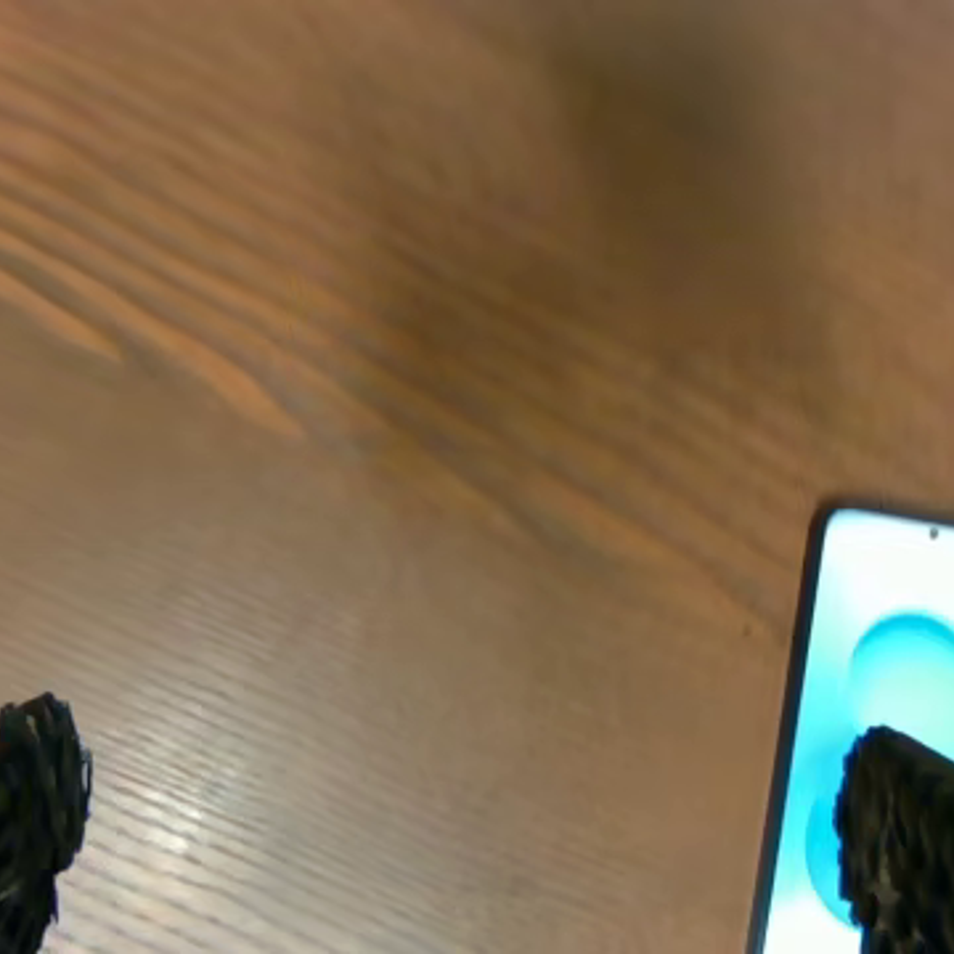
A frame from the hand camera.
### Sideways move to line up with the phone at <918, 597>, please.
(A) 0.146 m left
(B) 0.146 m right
B

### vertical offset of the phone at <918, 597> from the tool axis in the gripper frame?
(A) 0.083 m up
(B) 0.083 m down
B

